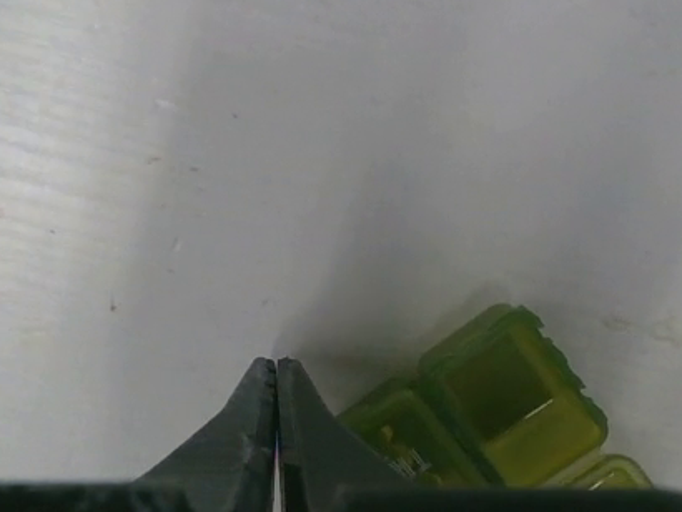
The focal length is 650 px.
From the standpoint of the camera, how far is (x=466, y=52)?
0.148 meters

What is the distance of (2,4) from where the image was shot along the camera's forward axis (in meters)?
0.134

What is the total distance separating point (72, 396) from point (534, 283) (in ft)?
0.382

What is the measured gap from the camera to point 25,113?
0.455 feet

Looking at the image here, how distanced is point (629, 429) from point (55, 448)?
0.148 metres

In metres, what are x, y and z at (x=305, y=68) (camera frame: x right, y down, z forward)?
(-0.008, -0.041, 0.144)

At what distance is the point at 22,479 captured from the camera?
6.12 inches

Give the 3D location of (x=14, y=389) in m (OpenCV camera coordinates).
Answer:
(-0.080, 0.033, 0.151)

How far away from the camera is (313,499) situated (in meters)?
0.071

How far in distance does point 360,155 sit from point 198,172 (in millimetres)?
37

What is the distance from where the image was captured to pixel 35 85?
0.138 meters

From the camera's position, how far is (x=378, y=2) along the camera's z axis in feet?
0.471

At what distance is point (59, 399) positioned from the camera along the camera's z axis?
15.3 cm

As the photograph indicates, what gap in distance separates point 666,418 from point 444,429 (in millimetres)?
66

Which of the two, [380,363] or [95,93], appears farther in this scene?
[380,363]

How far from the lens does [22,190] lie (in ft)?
0.465

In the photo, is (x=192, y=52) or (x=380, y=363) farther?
(x=380, y=363)

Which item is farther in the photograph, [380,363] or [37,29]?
[380,363]

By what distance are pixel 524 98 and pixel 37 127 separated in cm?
10.9

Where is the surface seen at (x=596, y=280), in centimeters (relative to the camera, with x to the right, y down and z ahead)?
(6.2, 0.6, 16.3)
